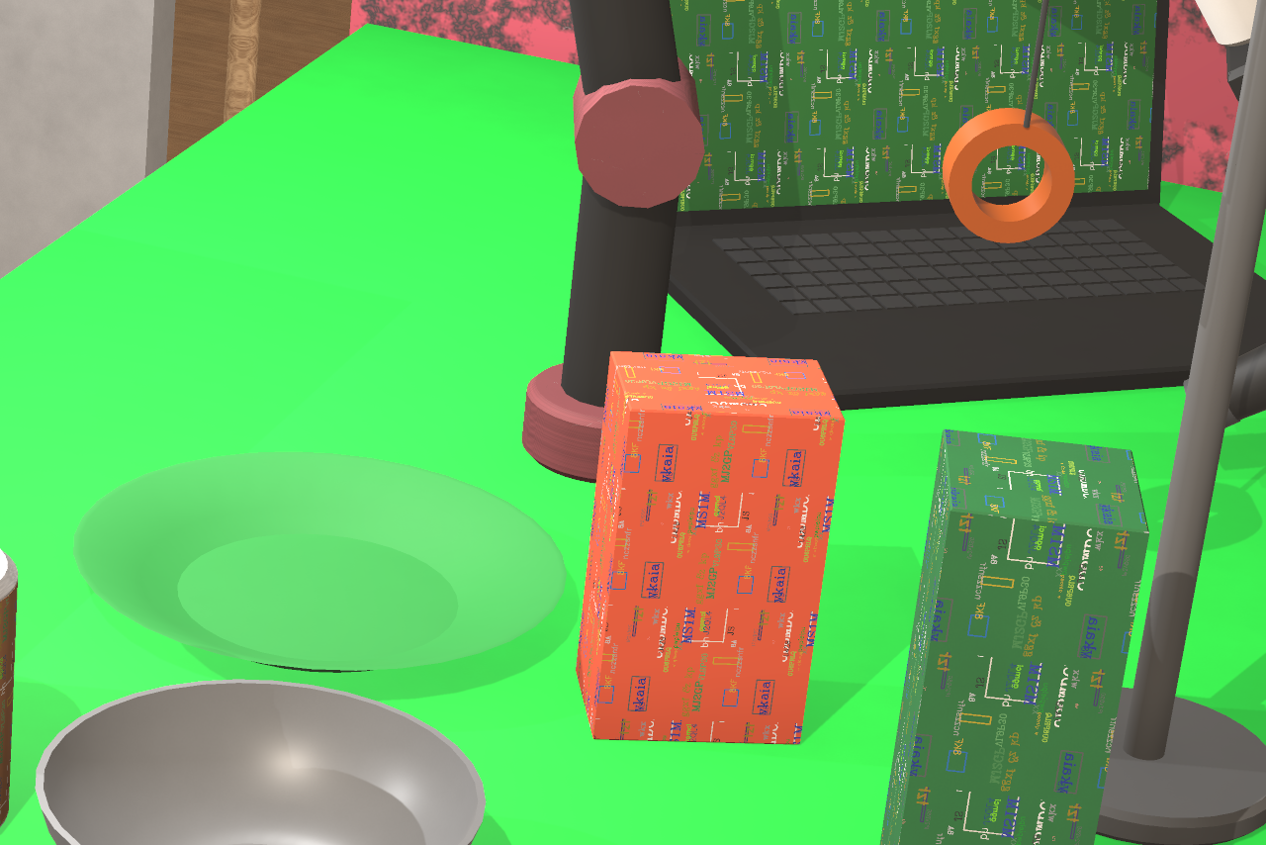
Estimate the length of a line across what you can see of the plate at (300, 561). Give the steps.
Actual span ≈ 21.7 cm
Opposite edges: (73, 549), (566, 575)
Apparent span = √((566 − 73)² + (575 − 549)²) = 494 px
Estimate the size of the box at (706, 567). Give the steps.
Actual span ≈ 16.3 cm
Opposite edges: (688, 741), (730, 356)
Apparent span = √((730 − 688)² + (741 − 356)²) = 387 px
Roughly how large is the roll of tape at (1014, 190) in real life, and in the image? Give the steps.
Actual span ≈ 5.4 cm
Opposite edges: (982, 114), (1034, 237)
Apparent span = √((1034 − 982)² + (237 − 114)²) = 134 px
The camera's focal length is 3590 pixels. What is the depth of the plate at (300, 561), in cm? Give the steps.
Distance from the camera = focal length × actual span / apparent span = 3590 × 21.7 / 494 = 157.7 cm
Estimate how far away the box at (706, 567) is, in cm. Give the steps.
Distance from the camera = focal length × actual span / apparent span = 3590 × 16.3 / 387 = 151.2 cm
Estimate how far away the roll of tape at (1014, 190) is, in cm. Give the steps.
Distance from the camera = focal length × actual span / apparent span = 3590 × 5.4 / 134 = 144.7 cm
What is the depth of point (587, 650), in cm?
153.6
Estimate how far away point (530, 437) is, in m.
1.76
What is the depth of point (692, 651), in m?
1.50
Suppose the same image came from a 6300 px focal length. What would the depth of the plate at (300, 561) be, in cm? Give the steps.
Distance from the camera = focal length × actual span / apparent span = 6300 × 21.7 / 494 = 276.7 cm
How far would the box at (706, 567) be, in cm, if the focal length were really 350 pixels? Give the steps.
Distance from the camera = focal length × actual span / apparent span = 350 × 16.3 / 387 = 14.7 cm
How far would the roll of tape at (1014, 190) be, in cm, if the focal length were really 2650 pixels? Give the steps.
Distance from the camera = focal length × actual span / apparent span = 2650 × 5.4 / 134 = 106.8 cm
